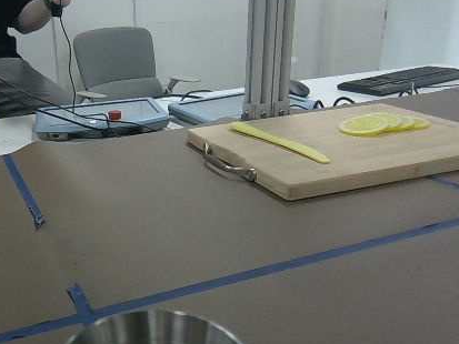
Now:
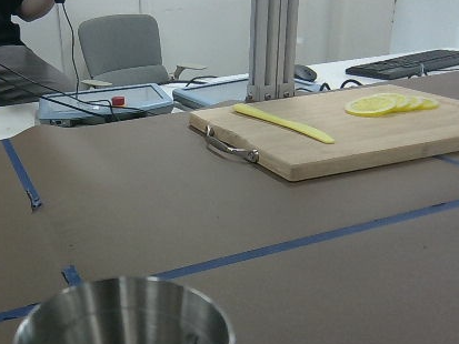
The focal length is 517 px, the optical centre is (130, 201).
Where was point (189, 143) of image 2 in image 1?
[188, 161]
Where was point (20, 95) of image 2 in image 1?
[16, 108]
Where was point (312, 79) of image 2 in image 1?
[305, 94]
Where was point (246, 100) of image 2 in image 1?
[242, 117]
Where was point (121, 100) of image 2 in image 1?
[118, 114]
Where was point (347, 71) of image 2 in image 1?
[339, 87]
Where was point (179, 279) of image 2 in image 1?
[183, 298]
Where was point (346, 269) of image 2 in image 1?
[343, 289]
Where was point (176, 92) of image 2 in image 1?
[171, 106]
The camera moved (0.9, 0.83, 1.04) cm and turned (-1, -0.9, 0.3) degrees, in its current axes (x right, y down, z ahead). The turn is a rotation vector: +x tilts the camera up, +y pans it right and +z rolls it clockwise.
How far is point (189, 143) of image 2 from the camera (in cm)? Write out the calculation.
Same point in image 1: (188, 161)
Lens distortion: small
Without the rotation = (188, 161) rotated by (1, 0.9, -0.3) degrees = (196, 151)
Disparity in y = 151 − 143 = 8 px, too small to triangulate
Depth ≈ 62.0 cm
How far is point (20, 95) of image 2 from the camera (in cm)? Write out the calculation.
Same point in image 1: (16, 108)
Lens distortion: small
Without the rotation = (16, 108) rotated by (1, 0.9, -0.3) degrees = (24, 100)
Disparity in y = 100 − 95 = 5 px, too small to triangulate
Depth ≈ 146.2 cm
